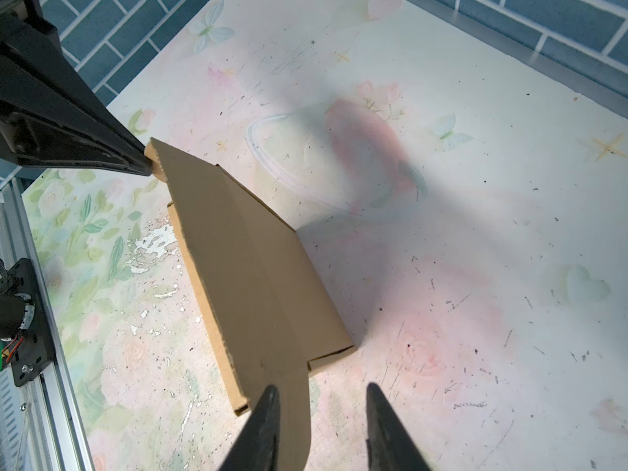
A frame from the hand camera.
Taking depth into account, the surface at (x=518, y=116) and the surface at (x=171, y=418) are 529 millimeters apart.
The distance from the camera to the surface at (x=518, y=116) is 303 millimeters.
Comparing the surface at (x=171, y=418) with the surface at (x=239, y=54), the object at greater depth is the surface at (x=239, y=54).
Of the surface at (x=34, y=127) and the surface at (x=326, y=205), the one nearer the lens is the surface at (x=34, y=127).
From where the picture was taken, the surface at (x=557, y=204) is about 267 millimeters away.
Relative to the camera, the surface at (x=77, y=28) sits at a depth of 495 millimeters.
